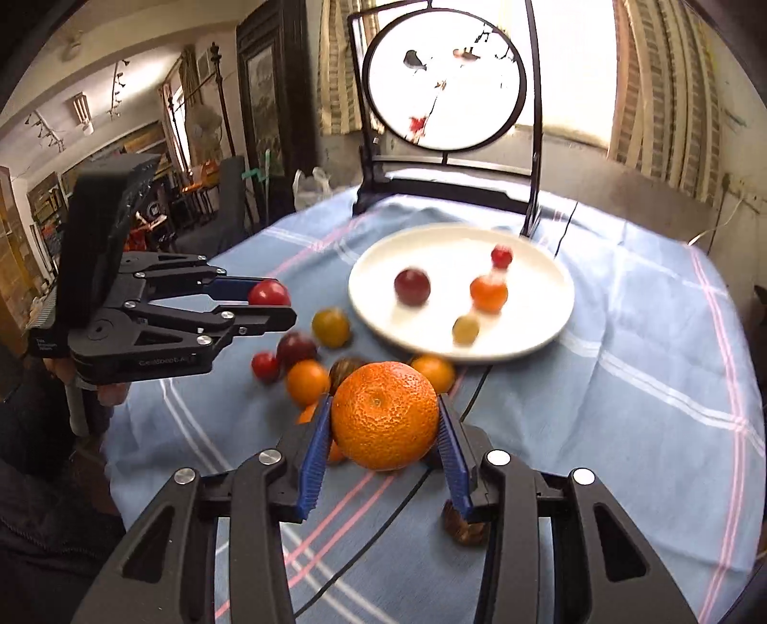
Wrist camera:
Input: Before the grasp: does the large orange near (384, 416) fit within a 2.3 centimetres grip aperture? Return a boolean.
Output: False
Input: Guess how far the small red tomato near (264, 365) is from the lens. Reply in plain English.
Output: It's 26.0 centimetres away.
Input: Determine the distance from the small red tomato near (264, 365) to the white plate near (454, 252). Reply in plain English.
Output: That's roughly 28.8 centimetres.
